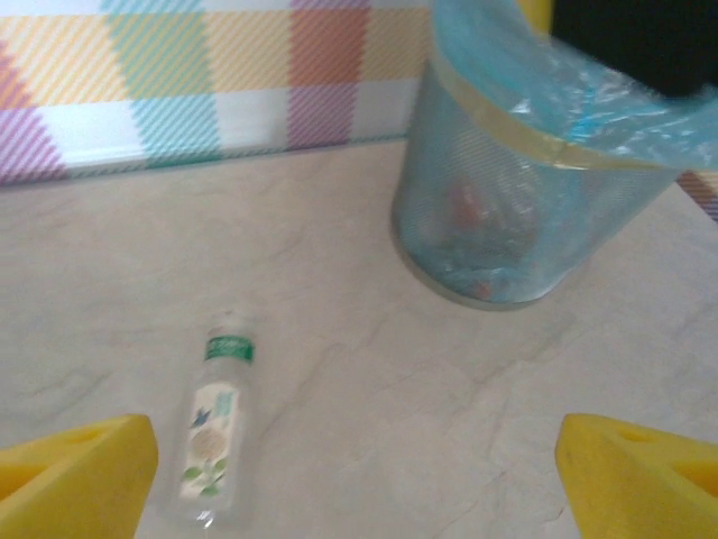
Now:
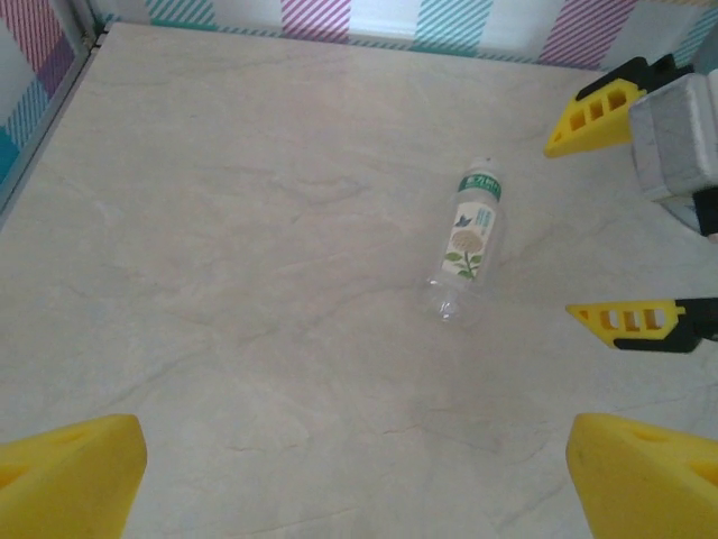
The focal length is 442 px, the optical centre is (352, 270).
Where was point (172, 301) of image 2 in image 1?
out of view
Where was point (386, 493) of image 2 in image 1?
out of view
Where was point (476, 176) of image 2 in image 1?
[217, 340]
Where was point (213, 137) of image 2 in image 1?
out of view
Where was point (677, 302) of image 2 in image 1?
moved
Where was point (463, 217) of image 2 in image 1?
[202, 410]
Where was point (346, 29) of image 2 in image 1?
[61, 165]
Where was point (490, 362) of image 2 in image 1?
out of view
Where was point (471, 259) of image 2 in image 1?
[214, 468]
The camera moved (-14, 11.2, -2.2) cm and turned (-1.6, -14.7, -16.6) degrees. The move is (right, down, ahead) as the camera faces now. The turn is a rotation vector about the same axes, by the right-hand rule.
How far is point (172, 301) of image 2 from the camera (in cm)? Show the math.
In image 1: out of view, so can't triangulate
Estimated depth ≈ 36.4 cm
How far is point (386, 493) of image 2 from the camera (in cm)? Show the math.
In image 1: out of view, so can't triangulate
Estimated depth ≈ 30.5 cm
